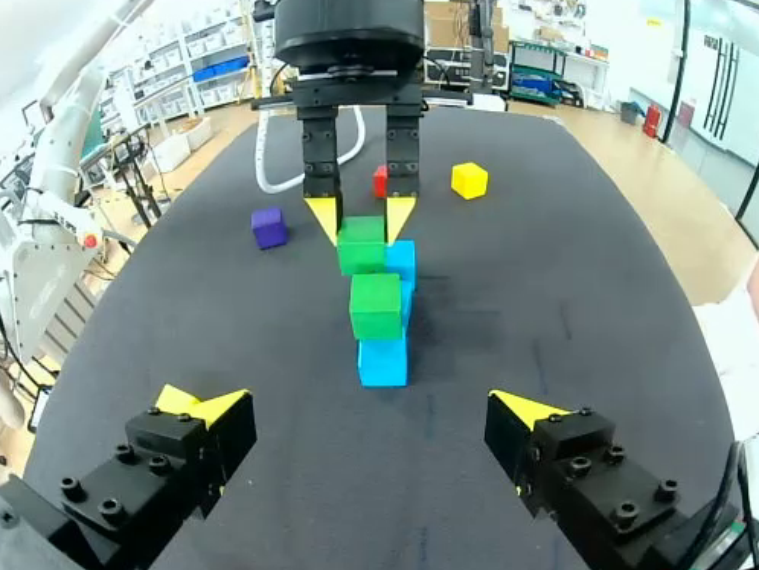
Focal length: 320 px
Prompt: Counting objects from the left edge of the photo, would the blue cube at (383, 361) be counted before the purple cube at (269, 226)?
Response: No

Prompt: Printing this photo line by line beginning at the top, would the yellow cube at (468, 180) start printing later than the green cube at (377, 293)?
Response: No

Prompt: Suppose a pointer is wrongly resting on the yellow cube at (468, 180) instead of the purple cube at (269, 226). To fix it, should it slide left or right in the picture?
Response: Left

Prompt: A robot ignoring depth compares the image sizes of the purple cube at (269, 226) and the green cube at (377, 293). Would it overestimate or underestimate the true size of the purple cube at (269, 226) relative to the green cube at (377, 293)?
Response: Underestimate

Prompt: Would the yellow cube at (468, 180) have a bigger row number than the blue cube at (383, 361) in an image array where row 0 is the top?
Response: No

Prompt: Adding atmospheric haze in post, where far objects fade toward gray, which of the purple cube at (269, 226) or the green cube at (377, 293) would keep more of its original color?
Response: The green cube

